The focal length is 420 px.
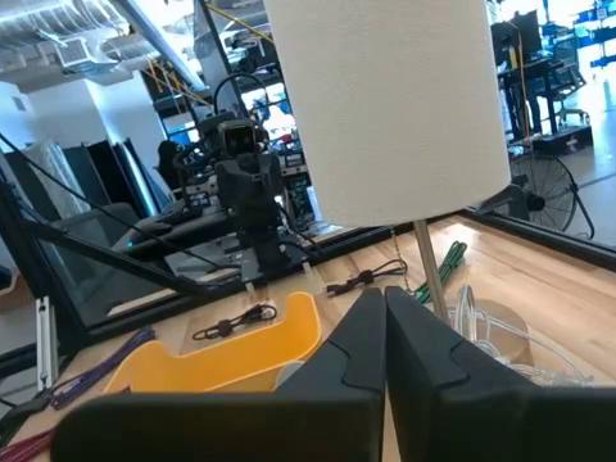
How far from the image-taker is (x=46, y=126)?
4.674m

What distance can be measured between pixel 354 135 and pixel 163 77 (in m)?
5.136

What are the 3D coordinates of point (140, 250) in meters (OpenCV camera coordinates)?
(-0.460, 0.056, 1.187)

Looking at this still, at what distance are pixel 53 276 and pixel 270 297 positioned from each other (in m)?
0.354

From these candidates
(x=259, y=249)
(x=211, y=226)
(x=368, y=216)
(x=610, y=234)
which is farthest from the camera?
(x=610, y=234)

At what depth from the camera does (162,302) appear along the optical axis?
2.571 ft

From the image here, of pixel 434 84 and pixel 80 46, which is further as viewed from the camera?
pixel 80 46

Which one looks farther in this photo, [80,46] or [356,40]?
[80,46]

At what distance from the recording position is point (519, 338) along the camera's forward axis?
1.093 ft

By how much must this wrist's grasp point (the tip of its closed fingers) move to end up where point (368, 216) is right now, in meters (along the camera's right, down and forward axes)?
(0.023, -0.029, 0.178)

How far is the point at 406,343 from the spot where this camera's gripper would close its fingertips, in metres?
0.031

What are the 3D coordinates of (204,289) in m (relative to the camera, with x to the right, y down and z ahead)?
(-0.183, 0.105, 0.759)

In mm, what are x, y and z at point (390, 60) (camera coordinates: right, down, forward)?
(50, -103, 248)

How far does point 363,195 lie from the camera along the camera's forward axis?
281mm

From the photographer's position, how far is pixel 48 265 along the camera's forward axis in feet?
2.311

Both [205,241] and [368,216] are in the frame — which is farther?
[205,241]

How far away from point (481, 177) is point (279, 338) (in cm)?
29.4

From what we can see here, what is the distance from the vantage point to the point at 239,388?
33.3 centimetres

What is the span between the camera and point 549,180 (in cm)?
230.6

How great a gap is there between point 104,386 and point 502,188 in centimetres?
56.4

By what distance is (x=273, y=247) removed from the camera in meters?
0.758

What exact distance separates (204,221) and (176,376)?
82.2 cm

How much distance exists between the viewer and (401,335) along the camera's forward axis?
0.262 ft

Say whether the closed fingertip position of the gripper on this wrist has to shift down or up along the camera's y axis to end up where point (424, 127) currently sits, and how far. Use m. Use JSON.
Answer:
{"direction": "up", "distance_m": 0.084}

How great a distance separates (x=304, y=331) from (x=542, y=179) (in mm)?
2348

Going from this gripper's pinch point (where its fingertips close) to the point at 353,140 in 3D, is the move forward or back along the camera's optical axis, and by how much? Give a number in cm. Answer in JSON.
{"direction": "forward", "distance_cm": 16.2}

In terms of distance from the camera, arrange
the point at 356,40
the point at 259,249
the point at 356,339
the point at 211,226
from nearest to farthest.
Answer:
the point at 356,339
the point at 356,40
the point at 259,249
the point at 211,226
